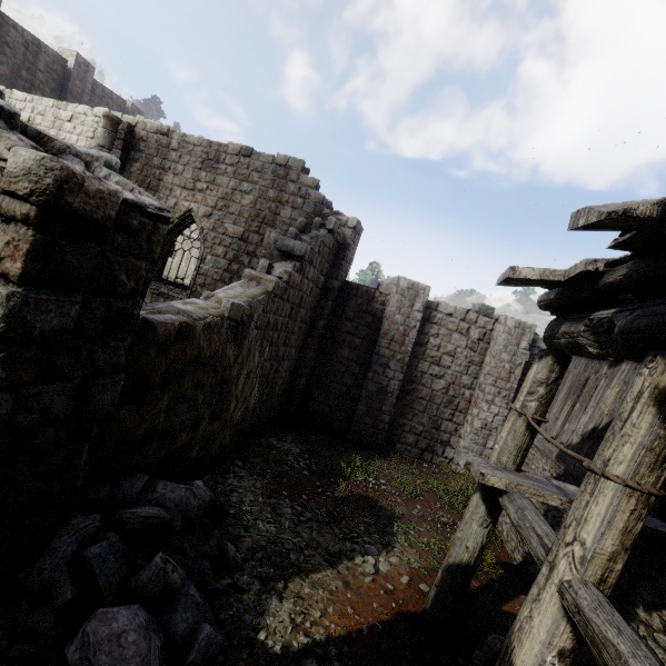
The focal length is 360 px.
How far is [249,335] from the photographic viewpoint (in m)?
7.94

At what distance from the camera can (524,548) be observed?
762 cm

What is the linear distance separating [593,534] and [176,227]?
49.1 feet

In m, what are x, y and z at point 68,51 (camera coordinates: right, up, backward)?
(-15.10, 16.07, -20.98)

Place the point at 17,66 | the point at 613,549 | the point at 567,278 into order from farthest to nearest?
1. the point at 17,66
2. the point at 567,278
3. the point at 613,549

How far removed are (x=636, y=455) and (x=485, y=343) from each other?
1155 cm

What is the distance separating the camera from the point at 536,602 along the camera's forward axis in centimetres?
281

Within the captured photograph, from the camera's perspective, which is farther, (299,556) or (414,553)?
(414,553)

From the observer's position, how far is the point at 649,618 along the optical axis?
425 cm

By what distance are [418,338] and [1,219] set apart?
40.0ft

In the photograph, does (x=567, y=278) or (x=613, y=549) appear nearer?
(x=613, y=549)

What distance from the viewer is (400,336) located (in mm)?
13037

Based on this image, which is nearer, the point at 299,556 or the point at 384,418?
the point at 299,556

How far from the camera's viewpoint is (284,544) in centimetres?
614

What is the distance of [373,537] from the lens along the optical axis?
7.20 metres

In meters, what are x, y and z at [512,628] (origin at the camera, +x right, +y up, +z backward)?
(1.55, -2.56, -3.00)

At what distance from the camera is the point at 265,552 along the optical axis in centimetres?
580

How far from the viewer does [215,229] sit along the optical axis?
13380 millimetres

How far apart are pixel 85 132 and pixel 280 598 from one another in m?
17.9

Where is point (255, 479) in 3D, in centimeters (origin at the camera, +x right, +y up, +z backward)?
(-175, -331, -800)

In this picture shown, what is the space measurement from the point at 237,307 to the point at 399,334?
740 centimetres

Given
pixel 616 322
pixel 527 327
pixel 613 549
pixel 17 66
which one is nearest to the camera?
pixel 613 549

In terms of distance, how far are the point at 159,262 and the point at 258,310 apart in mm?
8237
